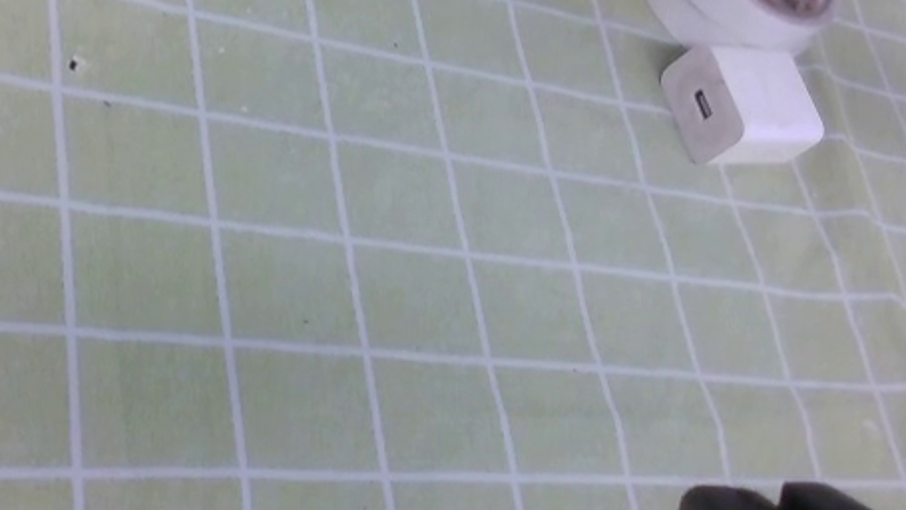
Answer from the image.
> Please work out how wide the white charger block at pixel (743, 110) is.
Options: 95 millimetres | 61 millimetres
61 millimetres
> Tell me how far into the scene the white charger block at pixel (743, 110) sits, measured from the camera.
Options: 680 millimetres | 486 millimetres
486 millimetres
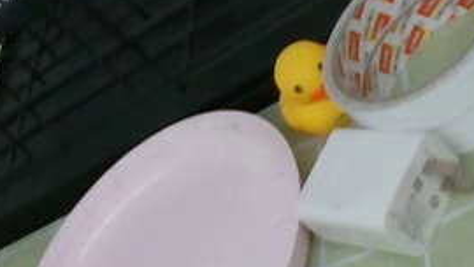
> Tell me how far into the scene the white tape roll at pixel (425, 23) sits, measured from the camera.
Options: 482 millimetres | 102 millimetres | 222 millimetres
482 millimetres
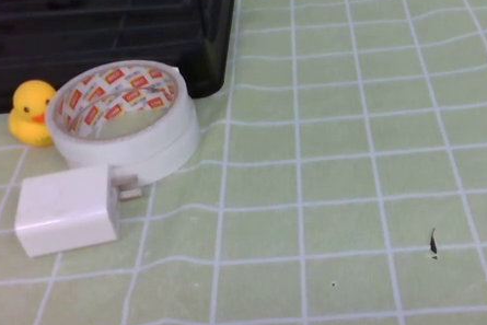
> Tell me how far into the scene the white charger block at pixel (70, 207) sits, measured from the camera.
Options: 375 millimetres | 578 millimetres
375 millimetres
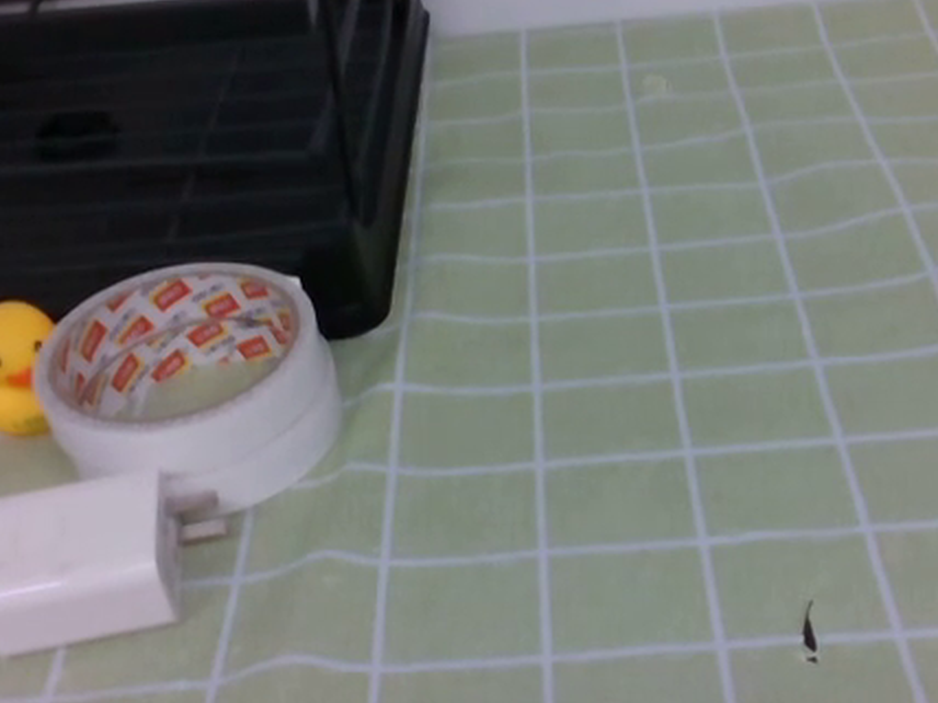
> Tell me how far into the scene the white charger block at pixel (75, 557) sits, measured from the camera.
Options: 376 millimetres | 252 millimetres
376 millimetres
